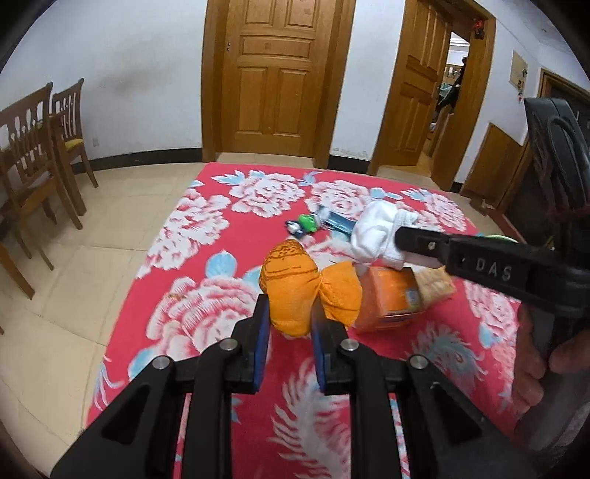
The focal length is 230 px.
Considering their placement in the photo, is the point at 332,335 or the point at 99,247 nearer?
the point at 332,335

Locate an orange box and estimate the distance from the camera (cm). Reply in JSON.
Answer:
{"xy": [391, 299], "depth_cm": 15.7}

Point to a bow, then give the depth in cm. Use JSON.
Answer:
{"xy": [295, 288], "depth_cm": 11.3}

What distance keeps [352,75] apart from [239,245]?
1.56m

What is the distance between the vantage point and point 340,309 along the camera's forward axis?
0.394 ft

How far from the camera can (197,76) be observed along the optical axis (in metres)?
1.14

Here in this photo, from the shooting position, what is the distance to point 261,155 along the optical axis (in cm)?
176.8

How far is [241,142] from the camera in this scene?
1710 millimetres

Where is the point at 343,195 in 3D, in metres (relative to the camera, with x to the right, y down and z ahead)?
(0.084, -0.080, 0.358)

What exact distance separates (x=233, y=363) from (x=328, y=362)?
3.2 centimetres

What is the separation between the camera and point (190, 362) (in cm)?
6.8

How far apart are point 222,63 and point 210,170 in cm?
150.8

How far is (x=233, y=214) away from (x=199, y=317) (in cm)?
15.1

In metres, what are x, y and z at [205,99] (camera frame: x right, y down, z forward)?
(-0.609, -1.013, 1.266)

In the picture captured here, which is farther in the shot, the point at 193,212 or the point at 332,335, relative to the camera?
the point at 193,212

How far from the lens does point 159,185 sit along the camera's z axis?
52.04 inches

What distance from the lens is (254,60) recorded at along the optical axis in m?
1.25

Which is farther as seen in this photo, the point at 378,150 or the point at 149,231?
the point at 378,150

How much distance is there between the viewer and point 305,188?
14.22 inches
